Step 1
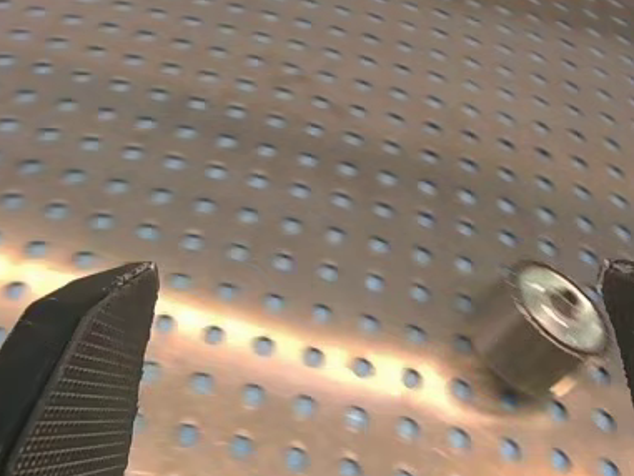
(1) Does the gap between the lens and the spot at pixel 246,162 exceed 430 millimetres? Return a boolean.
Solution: False
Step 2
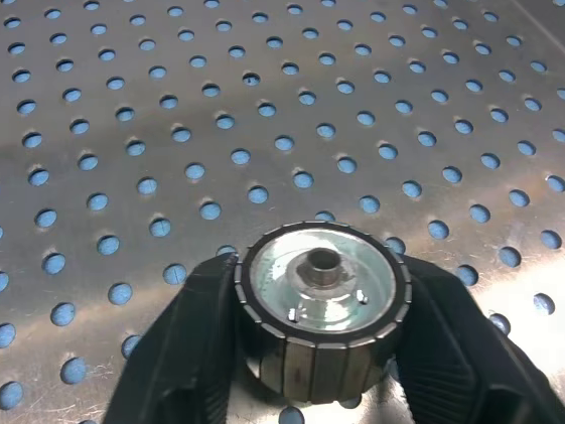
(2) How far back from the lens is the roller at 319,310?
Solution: 79 millimetres.
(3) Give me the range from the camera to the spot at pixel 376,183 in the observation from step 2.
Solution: 137 millimetres.
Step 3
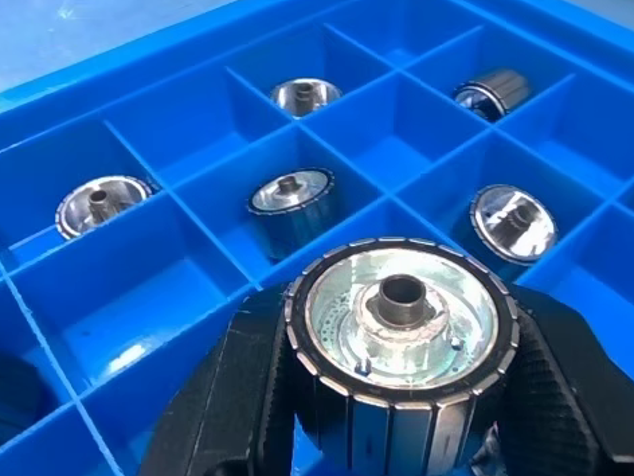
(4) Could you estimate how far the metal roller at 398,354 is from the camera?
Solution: 75 millimetres.
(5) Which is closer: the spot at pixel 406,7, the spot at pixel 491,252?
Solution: The spot at pixel 491,252.
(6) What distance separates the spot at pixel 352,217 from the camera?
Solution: 167 millimetres.
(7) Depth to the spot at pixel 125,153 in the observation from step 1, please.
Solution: 254 millimetres.
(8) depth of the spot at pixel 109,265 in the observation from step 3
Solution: 174 millimetres.
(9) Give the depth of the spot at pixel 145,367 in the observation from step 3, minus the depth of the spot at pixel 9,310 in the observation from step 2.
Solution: 34 millimetres.
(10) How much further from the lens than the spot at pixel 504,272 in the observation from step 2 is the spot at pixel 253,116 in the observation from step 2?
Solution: 23 millimetres.
